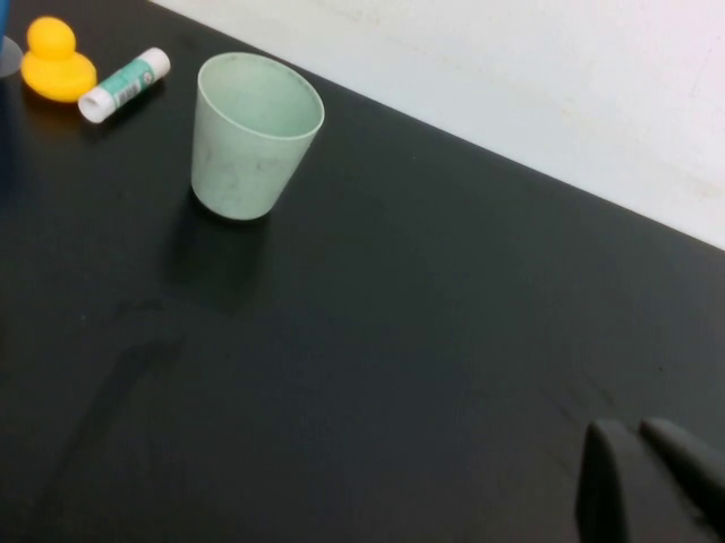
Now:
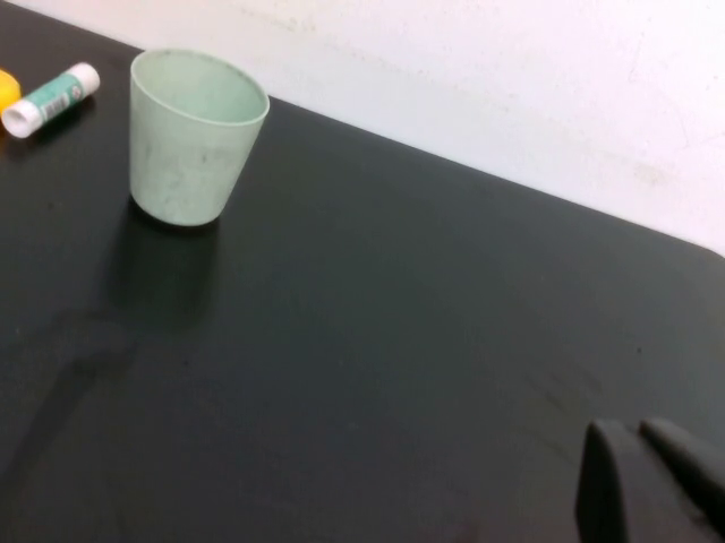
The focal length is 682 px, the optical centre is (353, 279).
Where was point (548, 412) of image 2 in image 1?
[559, 426]
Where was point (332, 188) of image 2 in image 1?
[380, 184]
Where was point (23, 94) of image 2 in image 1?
[98, 81]
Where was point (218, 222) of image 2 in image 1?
[269, 216]
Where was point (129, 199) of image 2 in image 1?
[189, 190]
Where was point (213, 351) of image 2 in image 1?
[252, 346]
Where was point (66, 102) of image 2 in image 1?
[138, 88]
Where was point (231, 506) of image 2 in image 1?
[255, 493]
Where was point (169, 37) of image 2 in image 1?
[238, 18]
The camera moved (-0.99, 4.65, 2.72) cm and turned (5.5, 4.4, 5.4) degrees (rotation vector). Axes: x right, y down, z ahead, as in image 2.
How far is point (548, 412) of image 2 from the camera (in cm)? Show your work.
In image 1: (559, 426)
Lens distortion: small
With the camera's turn undone = (559, 426) rotated by (-5.5, -4.4, -5.4) degrees = (523, 474)
Shift in y = 474 − 412 = 62 px
Pixels from centre = 474 − 279 = 195 px
Depth = (focal length × move down − pixels from centre × move ahead) ÷ shift = (682 × 4.65 − 195 × 2.72) ÷ 62 = (3171.3 − 530.4) ÷ 62 = 2640.9 ÷ 62 = 42.6 cm
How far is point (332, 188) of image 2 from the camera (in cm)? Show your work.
In image 1: (380, 184)
Lens distortion: small
With the camera's turn undone = (380, 184) rotated by (-5.5, -4.4, -5.4) degrees = (322, 250)
Shift in y = 250 − 188 = 62 px
Pixels from centre = 250 − 279 = -29 px
Depth = (focal length × move down − pixels from centre × move ahead) ÷ shift = (682 × 4.65 − (-29) × 2.72) ÷ 62 = (3171.3 − (-78.88)) ÷ 62 = 3250.18 ÷ 62 = 52.4 cm
